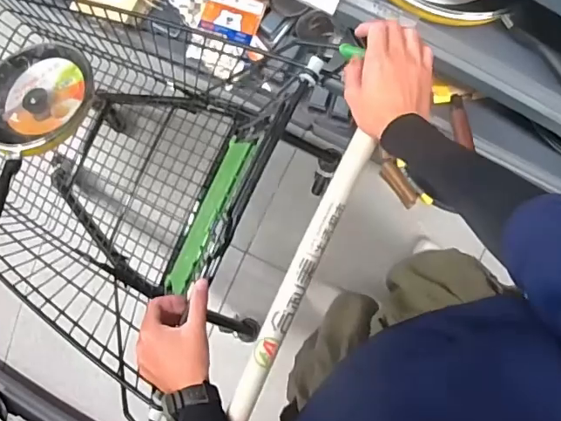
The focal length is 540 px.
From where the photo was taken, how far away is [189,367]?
0.577 meters

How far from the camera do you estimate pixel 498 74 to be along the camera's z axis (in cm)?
66.4

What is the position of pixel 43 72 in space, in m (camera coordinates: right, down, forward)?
(-0.562, -0.308, 1.127)

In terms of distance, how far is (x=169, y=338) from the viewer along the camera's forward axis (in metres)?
0.581

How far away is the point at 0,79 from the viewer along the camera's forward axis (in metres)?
1.131

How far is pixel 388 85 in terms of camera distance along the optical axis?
0.532m

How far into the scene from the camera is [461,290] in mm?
651

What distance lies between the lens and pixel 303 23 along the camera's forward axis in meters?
1.206

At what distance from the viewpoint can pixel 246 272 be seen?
157.9cm

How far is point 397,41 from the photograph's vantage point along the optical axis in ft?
1.783
